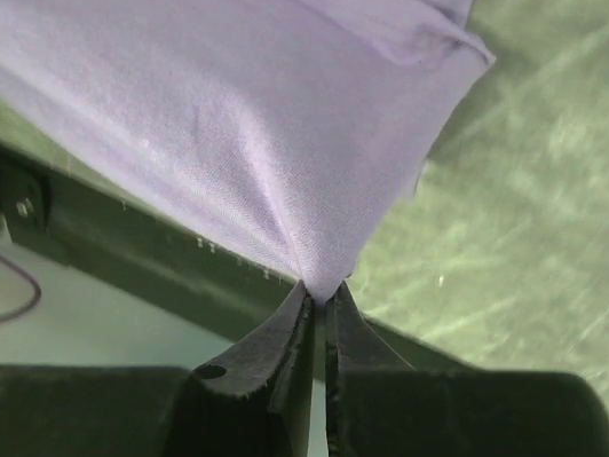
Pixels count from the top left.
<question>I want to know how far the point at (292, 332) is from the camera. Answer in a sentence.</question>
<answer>From the viewpoint of this photo, the point at (292, 332) is 3.8 in away.</answer>
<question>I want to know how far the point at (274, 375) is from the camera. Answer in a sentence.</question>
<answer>From the viewpoint of this photo, the point at (274, 375) is 2.8 in away.</answer>
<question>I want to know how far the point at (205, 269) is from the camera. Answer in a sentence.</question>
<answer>From the viewpoint of this photo, the point at (205, 269) is 16.4 in away.</answer>
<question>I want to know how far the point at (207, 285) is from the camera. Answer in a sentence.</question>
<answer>From the viewpoint of this photo, the point at (207, 285) is 16.8 in away.</answer>
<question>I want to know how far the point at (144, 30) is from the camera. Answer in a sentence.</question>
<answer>From the viewpoint of this photo, the point at (144, 30) is 7.4 in away.</answer>
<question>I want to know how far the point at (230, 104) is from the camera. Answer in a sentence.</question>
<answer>From the viewpoint of this photo, the point at (230, 104) is 6.8 in away.</answer>
